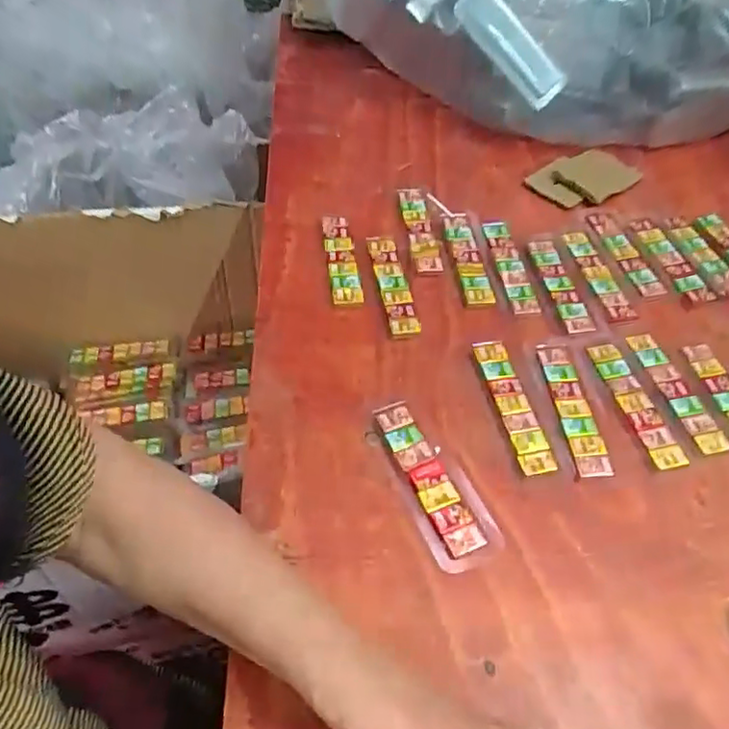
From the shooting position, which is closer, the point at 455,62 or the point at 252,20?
the point at 455,62

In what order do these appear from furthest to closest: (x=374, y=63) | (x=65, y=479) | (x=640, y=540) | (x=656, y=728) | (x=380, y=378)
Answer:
(x=374, y=63), (x=380, y=378), (x=640, y=540), (x=656, y=728), (x=65, y=479)

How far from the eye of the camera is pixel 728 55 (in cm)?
65.4

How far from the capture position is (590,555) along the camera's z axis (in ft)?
1.334

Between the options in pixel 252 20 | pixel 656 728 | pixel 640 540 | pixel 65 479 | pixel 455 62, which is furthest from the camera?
pixel 252 20

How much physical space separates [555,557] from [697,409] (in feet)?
0.581

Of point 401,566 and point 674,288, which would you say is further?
point 674,288

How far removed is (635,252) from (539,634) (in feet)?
1.236

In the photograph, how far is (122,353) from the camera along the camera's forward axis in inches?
33.02

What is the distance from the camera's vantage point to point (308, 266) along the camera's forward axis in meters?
0.576

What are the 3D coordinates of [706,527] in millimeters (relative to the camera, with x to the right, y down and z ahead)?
(232, 111, 422)

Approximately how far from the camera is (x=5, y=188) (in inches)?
40.13

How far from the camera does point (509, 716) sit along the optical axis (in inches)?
13.61

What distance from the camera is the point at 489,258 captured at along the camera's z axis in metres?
0.585

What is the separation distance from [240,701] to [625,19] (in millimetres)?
713

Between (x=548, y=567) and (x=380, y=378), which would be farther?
(x=380, y=378)

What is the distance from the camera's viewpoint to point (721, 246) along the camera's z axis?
24.48 inches

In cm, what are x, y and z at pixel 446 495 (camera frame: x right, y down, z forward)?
(5.5, 8.8, 42.3)

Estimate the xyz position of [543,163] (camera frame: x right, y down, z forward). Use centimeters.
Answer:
(20.2, -22.6, 70.6)

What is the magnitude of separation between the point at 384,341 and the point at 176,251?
0.369 meters

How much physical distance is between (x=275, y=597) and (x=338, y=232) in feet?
1.227

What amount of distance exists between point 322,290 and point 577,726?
1.223 feet

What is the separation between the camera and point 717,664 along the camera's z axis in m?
0.369
